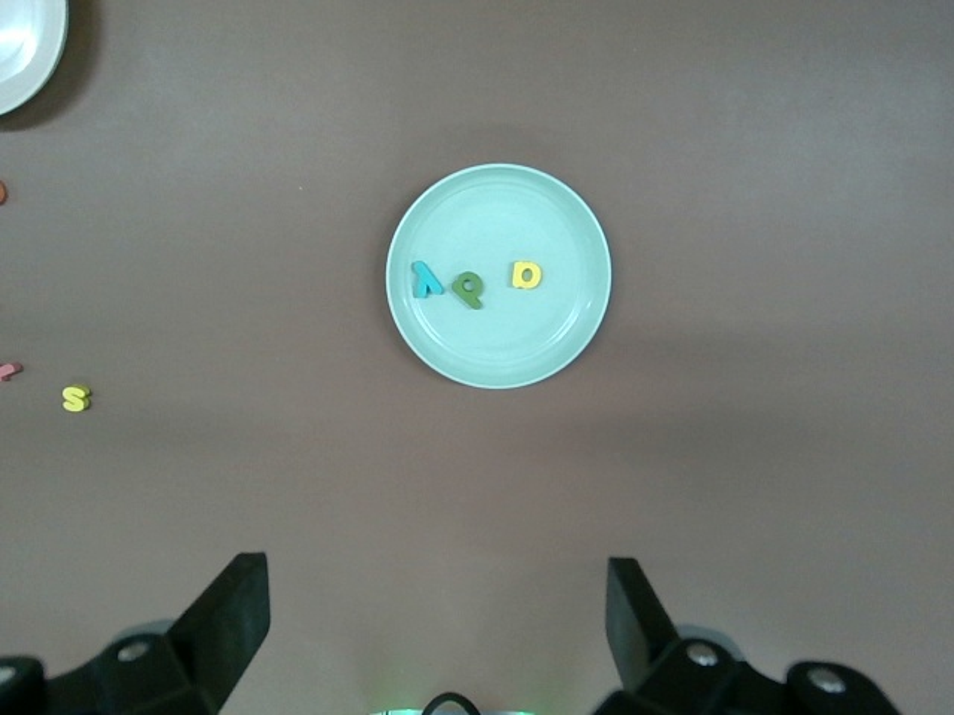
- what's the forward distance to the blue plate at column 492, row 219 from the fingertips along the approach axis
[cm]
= 36.9
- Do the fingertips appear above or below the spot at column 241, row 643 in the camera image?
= above
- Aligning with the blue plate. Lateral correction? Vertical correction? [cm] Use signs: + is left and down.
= (-2.5, -14.3)
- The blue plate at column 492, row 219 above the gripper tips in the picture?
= yes
